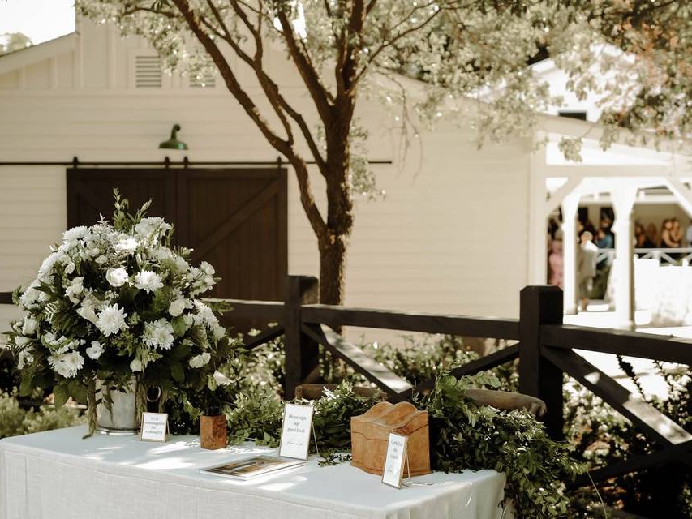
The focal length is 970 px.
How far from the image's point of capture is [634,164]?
1243 cm

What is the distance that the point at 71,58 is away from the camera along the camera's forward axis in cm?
1120

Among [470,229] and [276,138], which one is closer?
[276,138]

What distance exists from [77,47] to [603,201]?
1715 cm

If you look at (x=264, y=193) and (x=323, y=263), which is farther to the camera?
(x=264, y=193)

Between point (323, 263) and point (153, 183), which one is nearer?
point (323, 263)

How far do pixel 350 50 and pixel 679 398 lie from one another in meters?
3.80

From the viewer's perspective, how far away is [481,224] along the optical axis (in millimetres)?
11179

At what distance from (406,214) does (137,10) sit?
4.33m

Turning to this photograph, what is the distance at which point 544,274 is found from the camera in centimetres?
1121

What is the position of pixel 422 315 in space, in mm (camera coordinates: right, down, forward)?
(361, 267, 4580)

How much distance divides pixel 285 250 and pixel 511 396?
7.84 metres

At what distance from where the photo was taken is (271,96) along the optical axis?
7345 millimetres

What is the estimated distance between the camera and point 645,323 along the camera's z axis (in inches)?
665

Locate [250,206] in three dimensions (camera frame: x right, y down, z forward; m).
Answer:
(-1.10, -0.61, 11.10)

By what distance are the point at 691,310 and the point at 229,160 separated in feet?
29.6

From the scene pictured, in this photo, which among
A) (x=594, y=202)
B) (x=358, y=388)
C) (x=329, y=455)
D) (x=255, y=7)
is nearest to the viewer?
(x=329, y=455)

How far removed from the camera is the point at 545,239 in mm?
11206

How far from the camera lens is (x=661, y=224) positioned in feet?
92.8

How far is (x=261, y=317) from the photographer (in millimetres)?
5377

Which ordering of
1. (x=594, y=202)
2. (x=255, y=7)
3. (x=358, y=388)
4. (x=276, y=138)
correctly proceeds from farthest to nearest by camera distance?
(x=594, y=202) > (x=255, y=7) > (x=276, y=138) > (x=358, y=388)

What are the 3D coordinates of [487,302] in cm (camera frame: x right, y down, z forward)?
(163, 49, 1116)

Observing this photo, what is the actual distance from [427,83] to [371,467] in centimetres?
729
